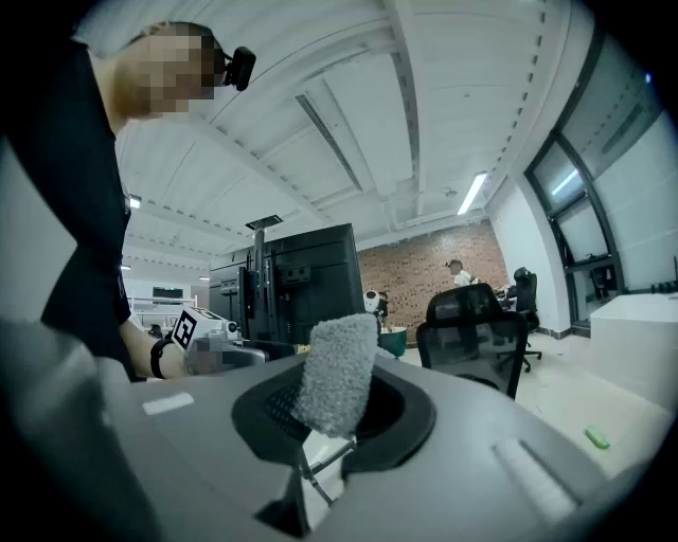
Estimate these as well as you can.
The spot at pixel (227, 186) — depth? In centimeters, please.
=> 186.8 cm
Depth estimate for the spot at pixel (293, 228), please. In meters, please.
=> 3.175 m
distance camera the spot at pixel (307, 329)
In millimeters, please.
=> 888 mm
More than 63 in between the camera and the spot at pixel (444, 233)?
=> yes
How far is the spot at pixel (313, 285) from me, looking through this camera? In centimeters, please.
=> 94.8 cm
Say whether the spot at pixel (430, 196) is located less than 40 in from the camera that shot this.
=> no
